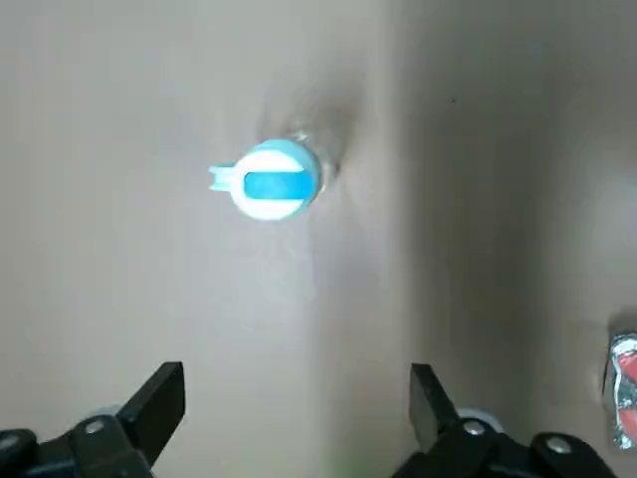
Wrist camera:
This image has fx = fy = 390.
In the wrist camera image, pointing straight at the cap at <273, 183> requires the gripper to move up.
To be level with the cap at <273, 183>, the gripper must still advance 0.152 m.
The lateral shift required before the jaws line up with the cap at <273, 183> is 0.030 m left.
